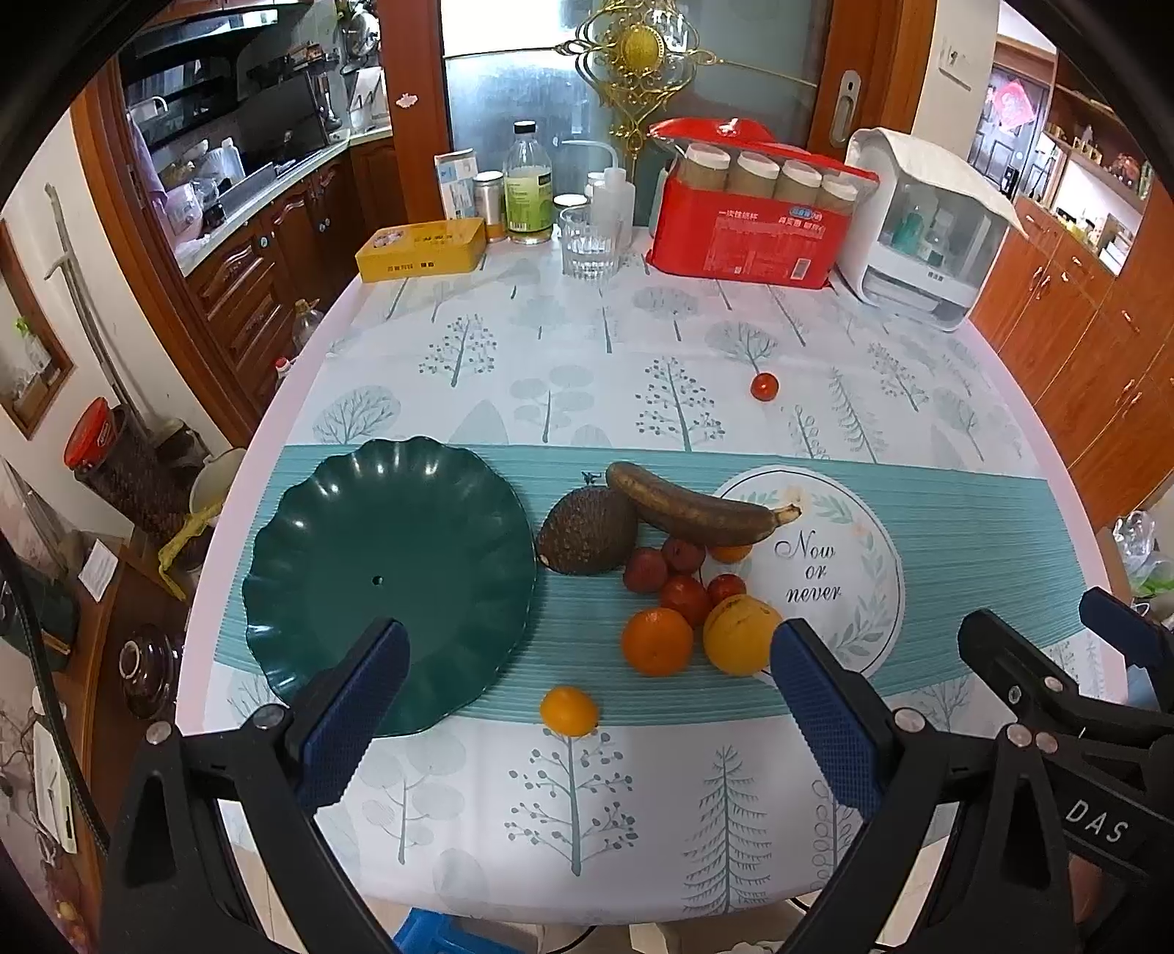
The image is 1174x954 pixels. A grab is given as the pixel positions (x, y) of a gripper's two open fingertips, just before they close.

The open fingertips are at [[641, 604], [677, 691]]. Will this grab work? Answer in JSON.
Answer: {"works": true}

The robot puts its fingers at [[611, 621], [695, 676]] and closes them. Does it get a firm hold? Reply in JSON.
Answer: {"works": true}

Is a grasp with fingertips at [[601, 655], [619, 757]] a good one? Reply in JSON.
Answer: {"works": false, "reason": "slips"}

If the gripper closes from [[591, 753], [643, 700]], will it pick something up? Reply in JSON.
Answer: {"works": false, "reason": "slips"}

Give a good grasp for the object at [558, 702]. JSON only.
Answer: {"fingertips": [[526, 715], [613, 707]]}

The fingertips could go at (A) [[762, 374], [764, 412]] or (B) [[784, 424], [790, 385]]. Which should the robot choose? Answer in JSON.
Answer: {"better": "A", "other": "misses"}

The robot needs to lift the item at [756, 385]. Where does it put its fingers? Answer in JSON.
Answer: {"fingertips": [[752, 409], [756, 371]]}

